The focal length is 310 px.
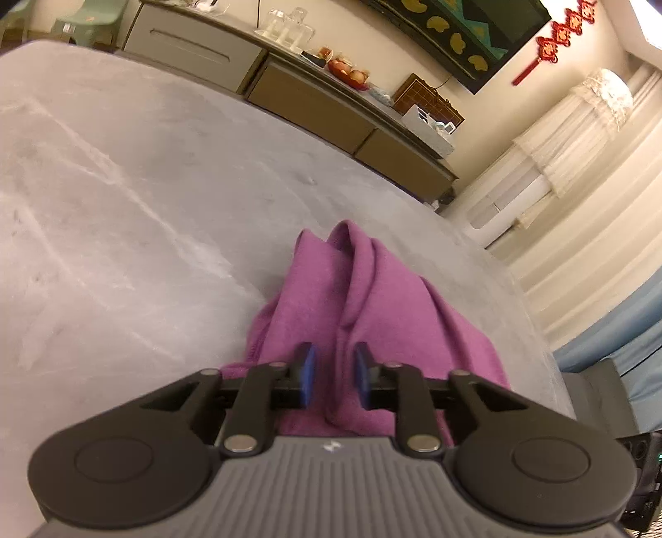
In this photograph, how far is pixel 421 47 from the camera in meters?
1.233

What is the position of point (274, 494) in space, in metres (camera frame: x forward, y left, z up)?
(0.048, 0.011, -0.040)

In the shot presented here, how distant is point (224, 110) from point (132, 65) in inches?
6.53

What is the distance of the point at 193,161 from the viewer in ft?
0.819

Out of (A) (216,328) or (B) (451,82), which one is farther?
(B) (451,82)

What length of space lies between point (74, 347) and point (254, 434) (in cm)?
12.4

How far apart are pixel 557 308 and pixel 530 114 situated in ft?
4.222

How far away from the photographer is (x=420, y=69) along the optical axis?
1.370 meters

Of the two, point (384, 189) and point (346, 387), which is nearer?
point (346, 387)

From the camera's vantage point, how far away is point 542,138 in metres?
1.372

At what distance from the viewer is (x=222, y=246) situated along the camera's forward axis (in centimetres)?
21.8

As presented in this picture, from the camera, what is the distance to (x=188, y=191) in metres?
0.225

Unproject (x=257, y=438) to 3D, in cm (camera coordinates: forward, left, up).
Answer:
(6.2, 1.7, -3.5)

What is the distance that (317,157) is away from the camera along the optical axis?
41.5 centimetres

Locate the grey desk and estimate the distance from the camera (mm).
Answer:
(124, 186), 186 mm

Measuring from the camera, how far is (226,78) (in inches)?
40.29

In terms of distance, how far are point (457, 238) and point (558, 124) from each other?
59.55 inches

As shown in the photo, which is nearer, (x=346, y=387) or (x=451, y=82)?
(x=346, y=387)
